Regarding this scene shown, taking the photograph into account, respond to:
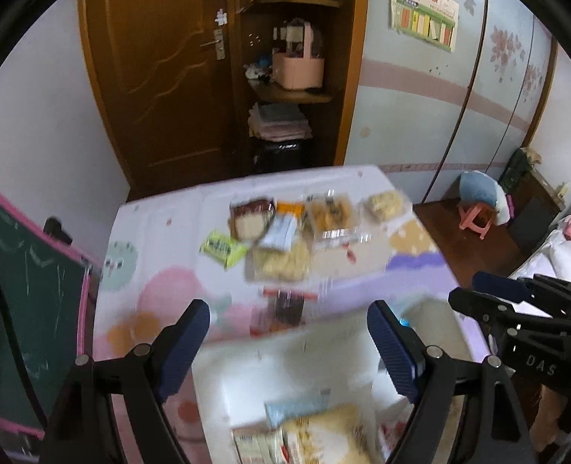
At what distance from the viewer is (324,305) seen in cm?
33.2

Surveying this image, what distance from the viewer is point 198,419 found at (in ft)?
0.711

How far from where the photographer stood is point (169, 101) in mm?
1118

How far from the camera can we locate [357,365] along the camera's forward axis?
0.884ft

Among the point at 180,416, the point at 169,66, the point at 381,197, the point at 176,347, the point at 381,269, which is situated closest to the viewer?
the point at 176,347

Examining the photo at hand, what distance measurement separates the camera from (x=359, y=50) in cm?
60.9

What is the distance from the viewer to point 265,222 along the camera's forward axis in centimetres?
41.8

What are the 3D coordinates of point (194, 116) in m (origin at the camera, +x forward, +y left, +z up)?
(1.252, 0.566, 0.724)

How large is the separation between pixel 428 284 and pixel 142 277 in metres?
0.507

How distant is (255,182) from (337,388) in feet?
1.409

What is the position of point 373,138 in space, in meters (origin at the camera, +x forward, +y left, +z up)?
(0.959, -0.403, 0.433)

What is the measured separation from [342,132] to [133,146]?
1.304 m

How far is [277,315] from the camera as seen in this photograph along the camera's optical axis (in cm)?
31.3

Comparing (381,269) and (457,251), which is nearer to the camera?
(381,269)

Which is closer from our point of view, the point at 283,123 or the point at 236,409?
the point at 236,409

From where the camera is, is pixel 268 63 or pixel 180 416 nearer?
pixel 180 416

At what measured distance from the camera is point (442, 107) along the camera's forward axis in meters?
0.868

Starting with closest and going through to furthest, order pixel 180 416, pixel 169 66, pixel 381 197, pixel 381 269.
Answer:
pixel 180 416 < pixel 381 269 < pixel 381 197 < pixel 169 66

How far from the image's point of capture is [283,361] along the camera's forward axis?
0.901 feet

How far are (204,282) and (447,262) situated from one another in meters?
1.390

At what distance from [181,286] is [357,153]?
3.121 feet

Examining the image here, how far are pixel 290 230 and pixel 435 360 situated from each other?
310mm

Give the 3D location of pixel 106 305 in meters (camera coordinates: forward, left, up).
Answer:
(0.311, 0.322, -0.127)
